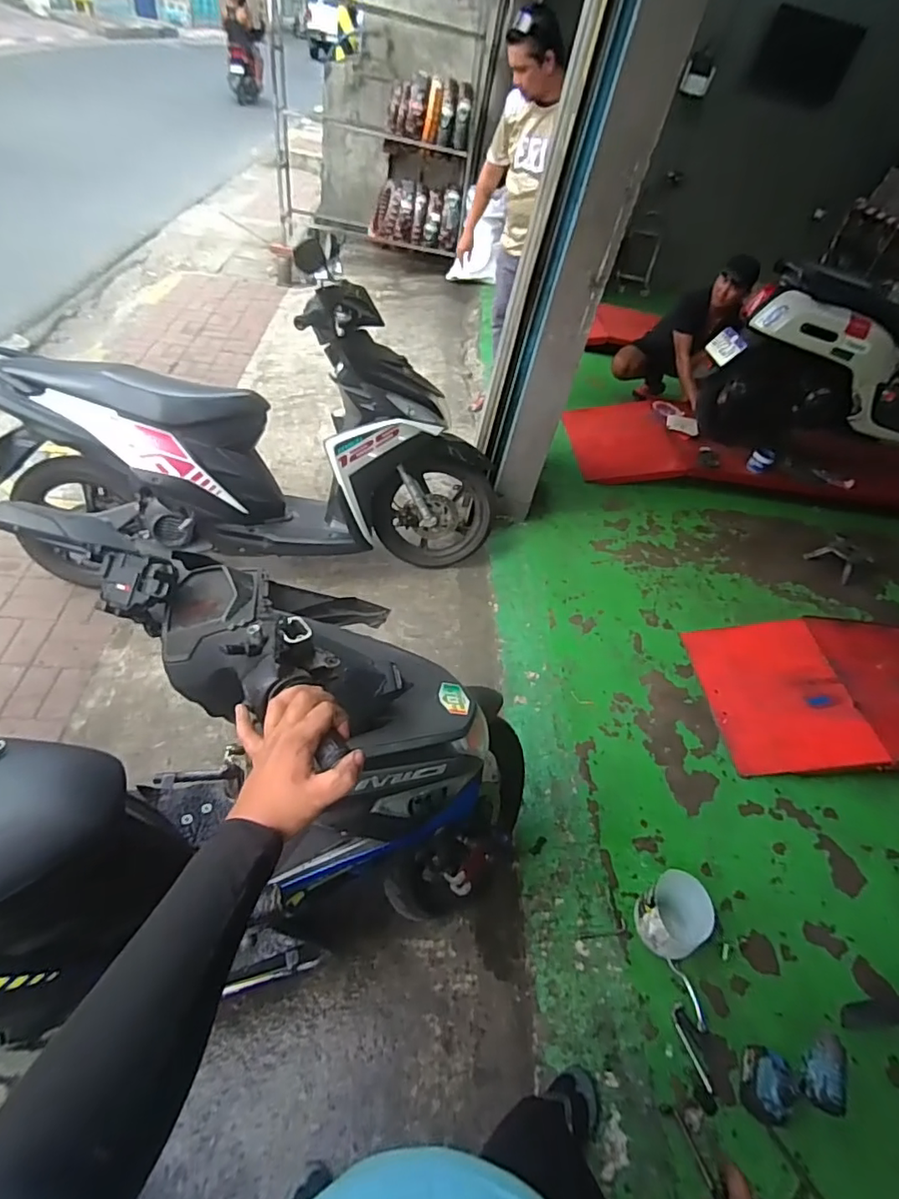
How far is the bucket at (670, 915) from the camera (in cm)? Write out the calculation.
Edge pixels: (704, 887), (645, 946)
True size ≈ 19.9 cm
Apparent size = √((704 - 645)² + (946 - 887)²) = 83 px
Focal length ≈ 560 px
Distance from the camera = focal length × true size / apparent size = 560 × 19.9 / 83 = 134.3 cm
